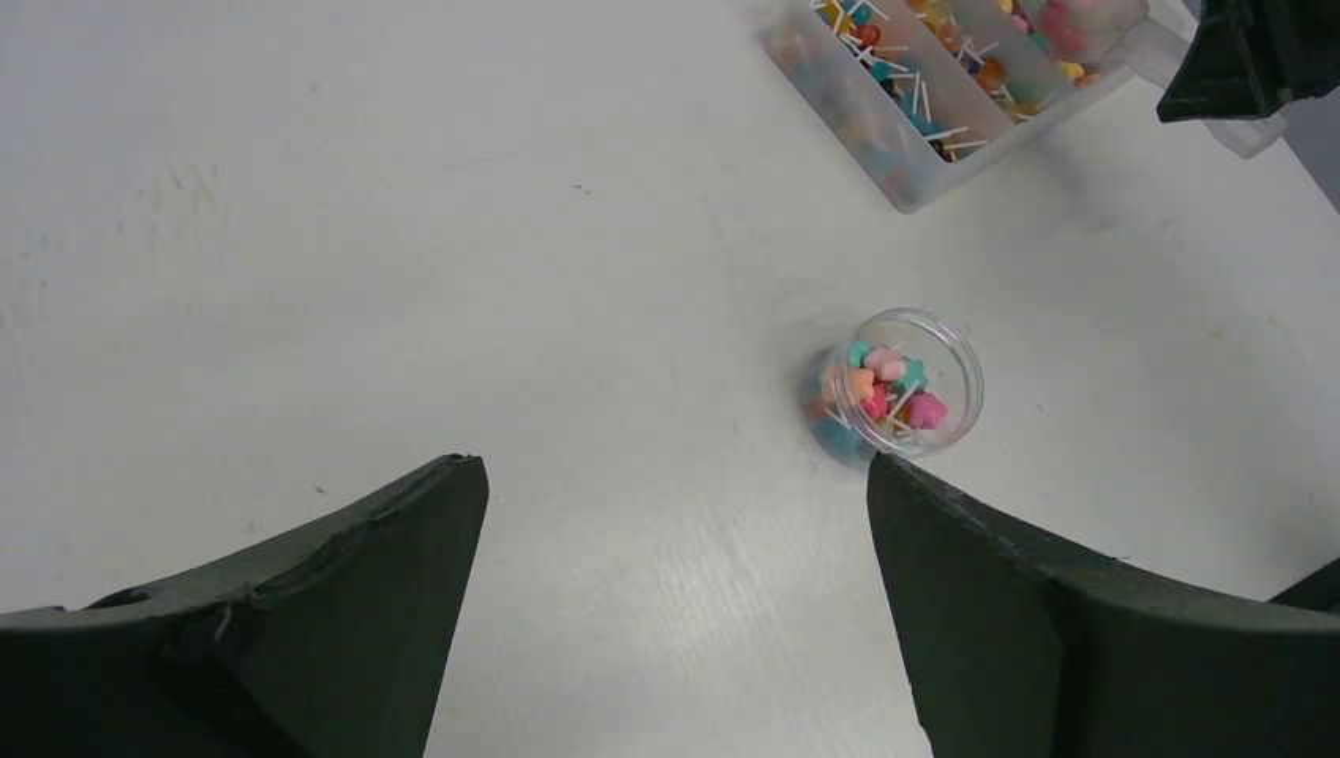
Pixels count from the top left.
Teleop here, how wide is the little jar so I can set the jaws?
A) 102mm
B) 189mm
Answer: A) 102mm
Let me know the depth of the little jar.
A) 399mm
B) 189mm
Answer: A) 399mm
